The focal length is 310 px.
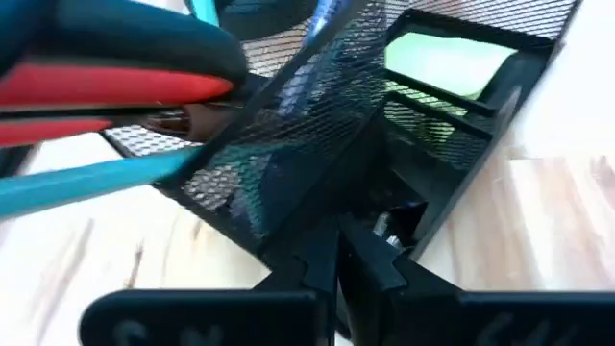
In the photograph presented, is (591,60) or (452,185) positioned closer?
(452,185)

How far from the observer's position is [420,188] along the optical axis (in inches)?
5.83

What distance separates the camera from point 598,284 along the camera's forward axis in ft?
0.408

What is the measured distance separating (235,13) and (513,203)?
0.791 ft

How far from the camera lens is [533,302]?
0.034m

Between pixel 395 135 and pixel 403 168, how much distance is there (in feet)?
0.065

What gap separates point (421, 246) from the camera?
0.138 m

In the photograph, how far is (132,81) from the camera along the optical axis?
6.9 centimetres

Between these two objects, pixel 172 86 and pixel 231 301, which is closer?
pixel 231 301

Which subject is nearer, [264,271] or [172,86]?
[172,86]

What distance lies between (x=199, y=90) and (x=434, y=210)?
11.1 centimetres

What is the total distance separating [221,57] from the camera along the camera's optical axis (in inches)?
3.30

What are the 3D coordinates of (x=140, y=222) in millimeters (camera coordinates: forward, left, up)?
(197, 108, -29)

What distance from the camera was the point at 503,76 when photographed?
0.176 metres

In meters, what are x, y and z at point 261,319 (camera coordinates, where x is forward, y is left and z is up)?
(0.035, 0.005, -0.016)

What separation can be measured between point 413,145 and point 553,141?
71 mm

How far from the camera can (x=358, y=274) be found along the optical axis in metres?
0.075
